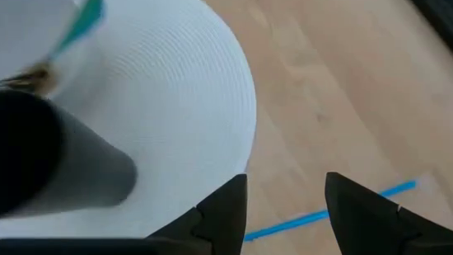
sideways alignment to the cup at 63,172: 124 mm left
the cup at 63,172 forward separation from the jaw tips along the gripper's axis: 39 mm
